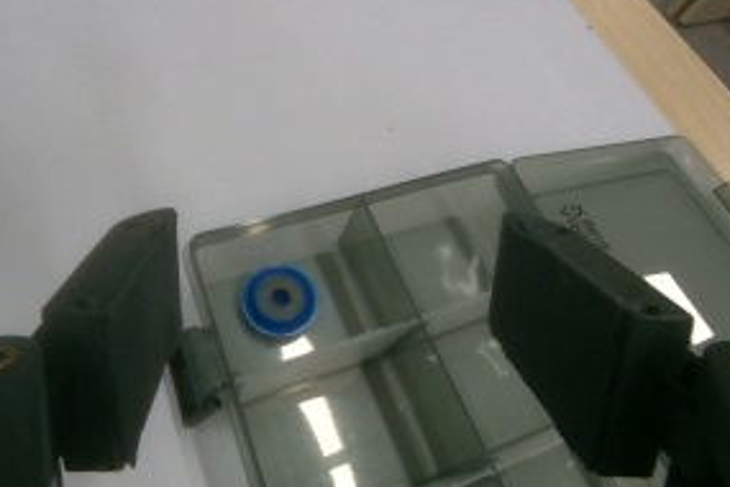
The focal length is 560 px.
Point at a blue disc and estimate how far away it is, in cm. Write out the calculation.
Position in the image: (277, 293)
Edge pixels: (242, 302), (316, 302)
Apparent size = 316 - 242 = 74 px
Actual size ~ 2.9 cm
Distance = focal length * actual size / apparent size = 560 * 2.9 / 74 = 21.9 cm
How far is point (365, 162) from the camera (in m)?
0.263
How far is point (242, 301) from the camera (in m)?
0.213
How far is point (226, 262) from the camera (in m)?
0.205
